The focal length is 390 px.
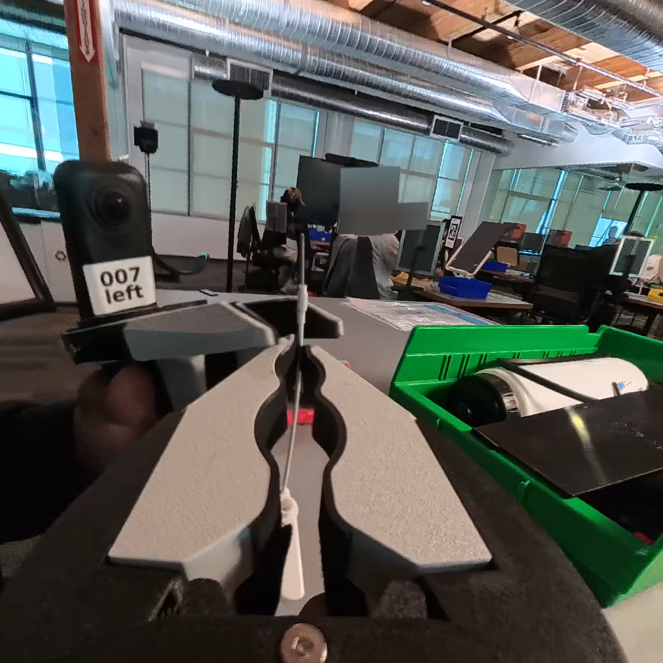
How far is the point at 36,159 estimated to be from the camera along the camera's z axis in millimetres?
4616

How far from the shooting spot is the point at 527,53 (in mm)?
5275

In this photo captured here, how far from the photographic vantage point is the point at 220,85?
325.8cm

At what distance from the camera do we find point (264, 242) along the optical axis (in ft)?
14.853

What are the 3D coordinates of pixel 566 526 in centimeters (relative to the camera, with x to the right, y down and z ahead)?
(12.8, 10.9, 21.2)

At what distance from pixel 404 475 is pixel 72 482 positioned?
0.826 ft

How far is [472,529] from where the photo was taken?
6.9 cm

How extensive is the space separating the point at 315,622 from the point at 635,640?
244 millimetres

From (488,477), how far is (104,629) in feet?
0.240

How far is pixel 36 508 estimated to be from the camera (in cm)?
23.6

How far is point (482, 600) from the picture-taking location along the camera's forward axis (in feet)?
0.189

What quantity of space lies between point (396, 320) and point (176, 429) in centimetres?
74.5

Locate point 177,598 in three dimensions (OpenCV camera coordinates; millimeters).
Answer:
(-24, 41, 54)

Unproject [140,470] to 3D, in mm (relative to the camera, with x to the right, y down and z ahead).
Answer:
(-39, 29, 75)

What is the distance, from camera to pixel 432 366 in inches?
14.21

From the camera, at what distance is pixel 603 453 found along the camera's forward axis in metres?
0.253

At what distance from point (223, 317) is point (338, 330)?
0.040m
